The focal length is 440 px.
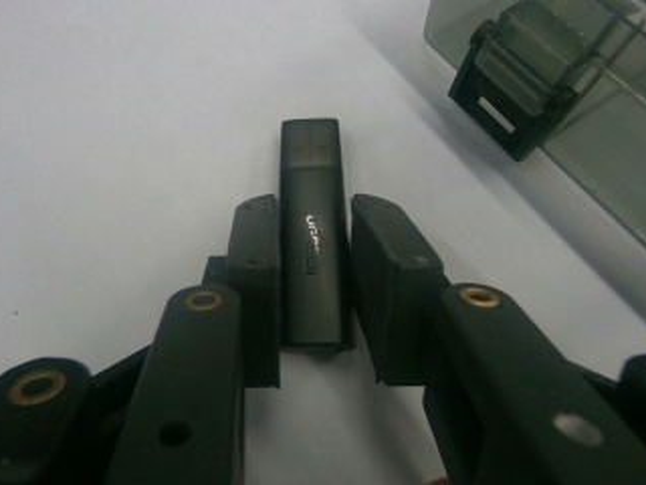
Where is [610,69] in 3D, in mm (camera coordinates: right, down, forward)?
(56, -34, 91)

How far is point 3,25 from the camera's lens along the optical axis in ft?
0.455

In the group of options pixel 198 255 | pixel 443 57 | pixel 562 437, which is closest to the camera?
pixel 562 437

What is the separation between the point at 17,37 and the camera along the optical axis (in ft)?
0.449

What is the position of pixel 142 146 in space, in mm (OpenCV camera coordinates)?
(-52, -28, 122)

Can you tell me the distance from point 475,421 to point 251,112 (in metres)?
0.099

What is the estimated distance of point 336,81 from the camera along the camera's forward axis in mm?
131

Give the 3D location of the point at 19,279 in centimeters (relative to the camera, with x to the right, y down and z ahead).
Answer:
(-7.9, 1.0, 10.7)

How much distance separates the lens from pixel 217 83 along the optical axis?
131 millimetres

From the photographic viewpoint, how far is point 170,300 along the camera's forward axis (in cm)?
7.1

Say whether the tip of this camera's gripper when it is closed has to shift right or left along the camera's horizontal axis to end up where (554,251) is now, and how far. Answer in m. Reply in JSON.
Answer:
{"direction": "right", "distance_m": 0.058}

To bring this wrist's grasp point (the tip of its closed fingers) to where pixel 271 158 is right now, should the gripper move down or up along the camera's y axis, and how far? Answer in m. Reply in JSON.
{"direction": "up", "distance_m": 0.030}

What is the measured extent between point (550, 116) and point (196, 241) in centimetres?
8.9

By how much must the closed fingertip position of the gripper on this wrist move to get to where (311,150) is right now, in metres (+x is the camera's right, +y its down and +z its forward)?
(-0.001, -0.028, -0.011)

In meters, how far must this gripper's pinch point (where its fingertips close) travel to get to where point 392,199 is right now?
0.027

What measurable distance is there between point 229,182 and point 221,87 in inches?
1.29

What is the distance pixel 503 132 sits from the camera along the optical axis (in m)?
0.116

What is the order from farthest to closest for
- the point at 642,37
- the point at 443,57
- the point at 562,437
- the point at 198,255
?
the point at 443,57, the point at 198,255, the point at 642,37, the point at 562,437

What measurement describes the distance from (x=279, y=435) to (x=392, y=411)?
0.025m

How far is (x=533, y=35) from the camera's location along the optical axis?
0.097 meters

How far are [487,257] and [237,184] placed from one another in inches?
2.64

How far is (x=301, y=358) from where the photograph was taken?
0.097 m

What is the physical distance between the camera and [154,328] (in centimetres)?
10.4

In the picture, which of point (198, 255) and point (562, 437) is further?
point (198, 255)

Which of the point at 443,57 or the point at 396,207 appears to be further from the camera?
the point at 443,57

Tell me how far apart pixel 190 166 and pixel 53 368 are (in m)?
0.073

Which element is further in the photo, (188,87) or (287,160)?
(188,87)
